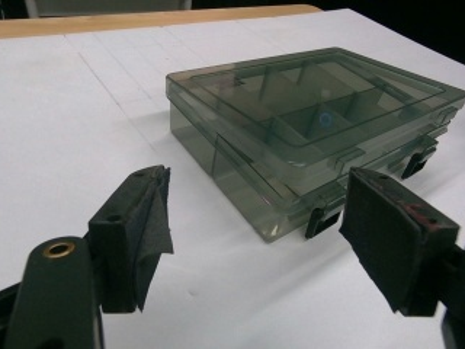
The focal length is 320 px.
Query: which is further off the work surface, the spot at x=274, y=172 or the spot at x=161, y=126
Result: The spot at x=274, y=172
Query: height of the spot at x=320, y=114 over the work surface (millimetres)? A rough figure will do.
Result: Around 34 mm
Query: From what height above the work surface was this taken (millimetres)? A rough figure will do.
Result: Around 158 mm
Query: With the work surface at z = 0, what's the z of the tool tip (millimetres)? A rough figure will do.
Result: Around 76 mm
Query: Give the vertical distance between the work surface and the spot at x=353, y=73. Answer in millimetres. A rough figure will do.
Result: Around 38 mm
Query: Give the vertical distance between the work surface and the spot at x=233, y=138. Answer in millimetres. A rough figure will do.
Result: Around 46 mm
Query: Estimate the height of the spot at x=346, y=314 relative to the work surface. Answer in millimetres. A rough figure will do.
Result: Around 0 mm
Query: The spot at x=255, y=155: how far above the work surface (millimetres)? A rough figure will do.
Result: Around 48 mm
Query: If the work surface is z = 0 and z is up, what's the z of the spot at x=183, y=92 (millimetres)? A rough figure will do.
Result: Around 46 mm
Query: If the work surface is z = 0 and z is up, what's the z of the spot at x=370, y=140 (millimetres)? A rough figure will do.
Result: Around 59 mm
